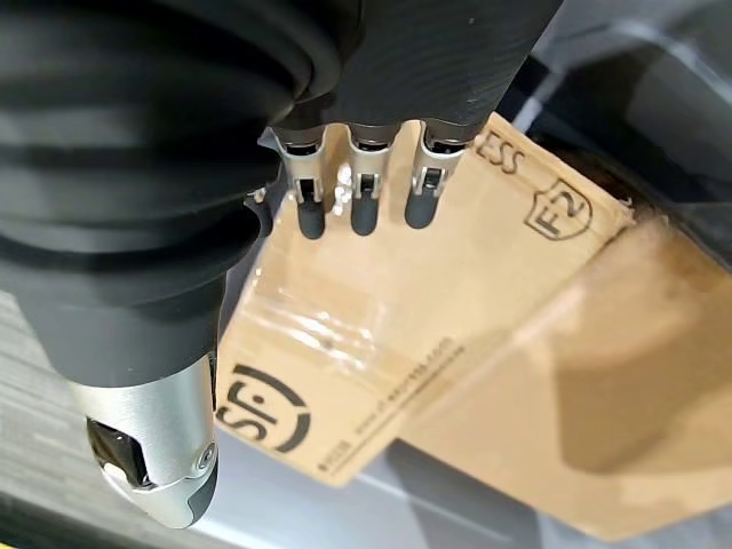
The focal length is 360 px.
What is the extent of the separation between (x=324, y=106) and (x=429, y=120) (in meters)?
0.03

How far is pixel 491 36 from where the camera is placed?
0.227ft

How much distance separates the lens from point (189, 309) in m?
0.07

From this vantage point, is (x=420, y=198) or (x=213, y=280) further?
(x=420, y=198)

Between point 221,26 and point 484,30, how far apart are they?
0.05 meters

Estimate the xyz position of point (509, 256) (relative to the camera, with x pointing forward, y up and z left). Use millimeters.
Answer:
(235, 23, -104)

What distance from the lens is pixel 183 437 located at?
8.4 centimetres

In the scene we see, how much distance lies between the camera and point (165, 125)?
0.149 feet

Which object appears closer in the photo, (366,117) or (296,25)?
(296,25)

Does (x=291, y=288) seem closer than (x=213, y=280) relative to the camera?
No

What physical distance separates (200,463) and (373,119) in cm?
10.1

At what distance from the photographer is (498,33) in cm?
6.9

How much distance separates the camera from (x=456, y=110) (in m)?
0.09

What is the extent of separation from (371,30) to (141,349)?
0.07 meters

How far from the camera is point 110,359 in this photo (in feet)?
0.21

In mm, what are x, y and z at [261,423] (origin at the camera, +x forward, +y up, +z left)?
(328, -119, 79)

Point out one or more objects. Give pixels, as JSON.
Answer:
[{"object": "cardboard box", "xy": [378, 332]}]

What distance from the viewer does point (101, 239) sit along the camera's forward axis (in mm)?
51
